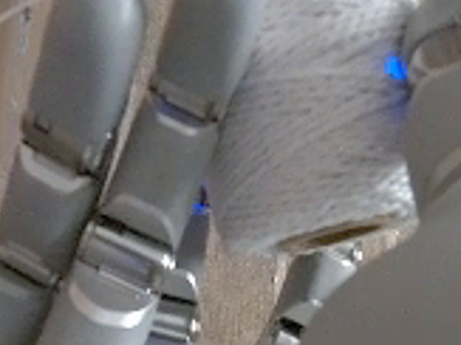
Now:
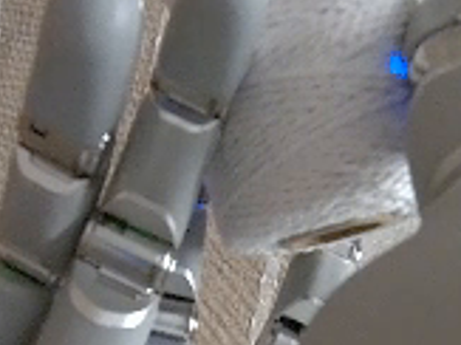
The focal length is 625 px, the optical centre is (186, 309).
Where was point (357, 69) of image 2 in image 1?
moved
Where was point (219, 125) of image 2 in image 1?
moved
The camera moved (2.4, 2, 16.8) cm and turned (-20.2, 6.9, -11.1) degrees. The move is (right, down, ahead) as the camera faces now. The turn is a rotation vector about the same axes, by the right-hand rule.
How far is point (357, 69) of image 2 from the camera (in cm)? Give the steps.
Match in image 1: it moved, so can't triangulate
Depth by eye ≈ 10.5 cm
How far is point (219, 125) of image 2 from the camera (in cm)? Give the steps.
Match in image 1: it moved, so can't triangulate
Depth by eye ≈ 11.0 cm
